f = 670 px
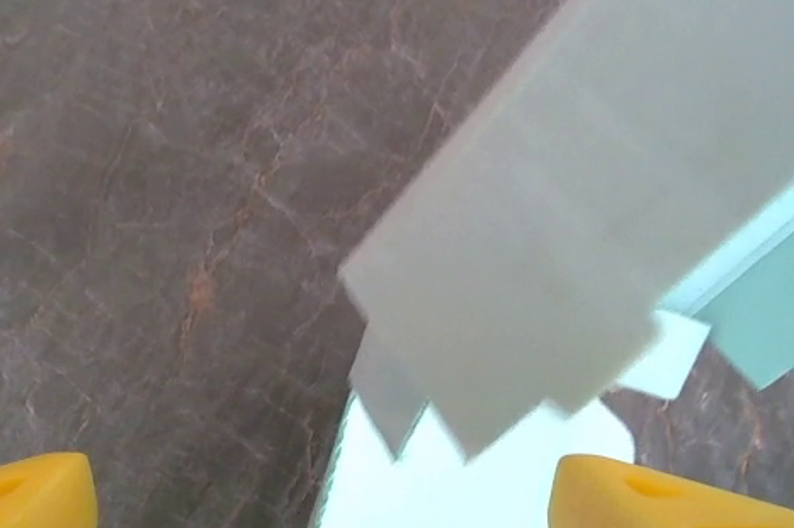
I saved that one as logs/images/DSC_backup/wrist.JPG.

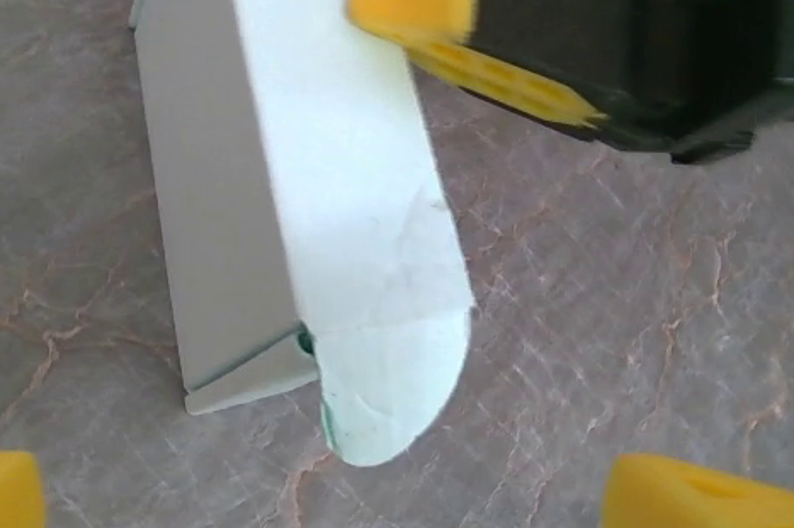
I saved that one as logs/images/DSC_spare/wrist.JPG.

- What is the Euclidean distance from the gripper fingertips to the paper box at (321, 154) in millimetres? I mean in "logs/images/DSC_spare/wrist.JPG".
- 78 millimeters
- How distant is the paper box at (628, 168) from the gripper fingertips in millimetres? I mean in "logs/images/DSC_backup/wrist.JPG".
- 60 millimeters
